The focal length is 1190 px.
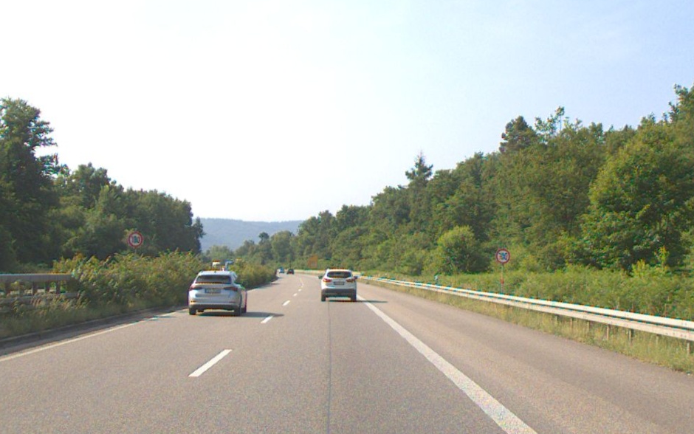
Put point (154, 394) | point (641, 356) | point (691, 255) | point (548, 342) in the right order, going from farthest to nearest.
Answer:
1. point (691, 255)
2. point (548, 342)
3. point (641, 356)
4. point (154, 394)

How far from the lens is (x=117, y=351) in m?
22.7

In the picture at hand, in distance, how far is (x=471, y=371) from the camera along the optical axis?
18.6m

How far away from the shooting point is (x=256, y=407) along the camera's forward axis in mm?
13483

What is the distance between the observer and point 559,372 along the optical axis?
18.6m

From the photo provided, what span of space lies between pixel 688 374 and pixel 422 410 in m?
6.95

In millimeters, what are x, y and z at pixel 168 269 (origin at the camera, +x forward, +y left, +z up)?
(54945, 8199, -2277)

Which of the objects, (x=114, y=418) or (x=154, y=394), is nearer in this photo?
(x=114, y=418)

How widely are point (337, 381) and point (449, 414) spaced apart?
4.03 meters

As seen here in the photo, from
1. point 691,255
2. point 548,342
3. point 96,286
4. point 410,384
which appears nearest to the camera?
point 410,384

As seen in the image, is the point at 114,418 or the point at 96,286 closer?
the point at 114,418

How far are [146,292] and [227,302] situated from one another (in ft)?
24.6

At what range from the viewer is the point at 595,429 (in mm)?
11777

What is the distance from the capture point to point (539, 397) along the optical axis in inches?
582

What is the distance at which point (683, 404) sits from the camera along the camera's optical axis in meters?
14.2

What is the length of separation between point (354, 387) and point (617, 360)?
24.4 feet

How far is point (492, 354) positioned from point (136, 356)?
6.70m

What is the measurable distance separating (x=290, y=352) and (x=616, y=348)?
670 cm

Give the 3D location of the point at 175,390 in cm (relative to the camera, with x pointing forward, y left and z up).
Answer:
(1524, 220, -211)

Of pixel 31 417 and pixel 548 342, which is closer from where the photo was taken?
pixel 31 417

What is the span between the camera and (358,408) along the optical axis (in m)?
13.4

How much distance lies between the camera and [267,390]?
15437 mm

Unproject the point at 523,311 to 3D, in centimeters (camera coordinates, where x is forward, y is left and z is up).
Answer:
(3677, -545, -280)
